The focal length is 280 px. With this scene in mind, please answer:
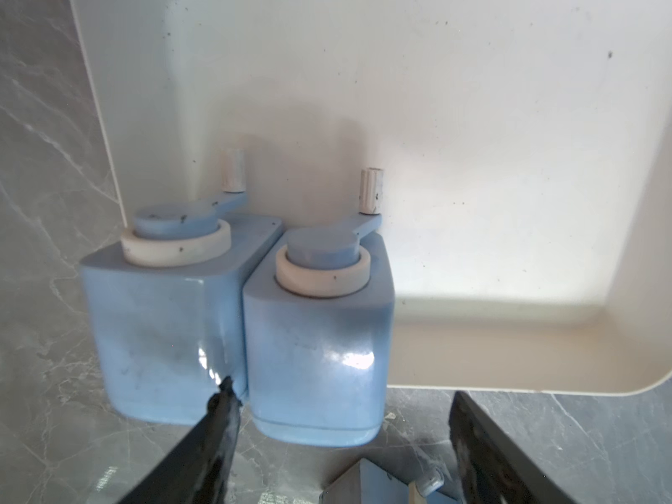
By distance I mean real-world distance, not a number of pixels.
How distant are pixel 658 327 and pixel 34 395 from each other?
41.2cm

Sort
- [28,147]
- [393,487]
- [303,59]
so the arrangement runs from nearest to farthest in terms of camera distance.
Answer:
1. [303,59]
2. [28,147]
3. [393,487]

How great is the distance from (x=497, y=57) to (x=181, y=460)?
0.184m

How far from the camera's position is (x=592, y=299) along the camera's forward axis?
16.9 cm

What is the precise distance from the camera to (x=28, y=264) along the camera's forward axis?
184 millimetres

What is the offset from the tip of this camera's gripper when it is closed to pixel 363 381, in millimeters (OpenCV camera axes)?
(6, -6, 4)

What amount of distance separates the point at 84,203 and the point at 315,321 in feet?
0.540

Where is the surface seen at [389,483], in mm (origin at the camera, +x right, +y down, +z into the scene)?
(42, 169, 221)

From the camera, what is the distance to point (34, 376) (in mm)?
215

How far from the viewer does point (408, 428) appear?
0.215 m

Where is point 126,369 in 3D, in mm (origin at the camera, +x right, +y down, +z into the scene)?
(-73, 39, 103)

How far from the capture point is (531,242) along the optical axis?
0.159m

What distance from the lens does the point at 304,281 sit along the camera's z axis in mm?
94

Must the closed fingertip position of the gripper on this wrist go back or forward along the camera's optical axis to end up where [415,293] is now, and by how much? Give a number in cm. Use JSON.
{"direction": "forward", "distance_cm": 7.9}

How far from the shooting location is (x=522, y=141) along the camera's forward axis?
142 mm

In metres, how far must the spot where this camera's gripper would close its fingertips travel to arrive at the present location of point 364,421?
0.015

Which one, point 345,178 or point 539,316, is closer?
point 345,178

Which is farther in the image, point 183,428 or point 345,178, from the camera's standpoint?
point 183,428

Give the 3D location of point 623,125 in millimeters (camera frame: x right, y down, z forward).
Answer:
(147, -60, 136)

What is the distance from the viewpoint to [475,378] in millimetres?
152

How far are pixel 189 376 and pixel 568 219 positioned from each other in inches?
7.81

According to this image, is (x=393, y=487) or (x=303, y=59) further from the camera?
(x=393, y=487)

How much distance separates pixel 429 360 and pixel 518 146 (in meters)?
0.119

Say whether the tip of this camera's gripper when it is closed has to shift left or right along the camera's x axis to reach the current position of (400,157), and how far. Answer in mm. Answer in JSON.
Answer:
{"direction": "right", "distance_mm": 30}

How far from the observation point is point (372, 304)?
0.093m

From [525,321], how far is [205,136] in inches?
8.47

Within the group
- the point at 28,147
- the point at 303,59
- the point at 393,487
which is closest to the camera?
the point at 303,59
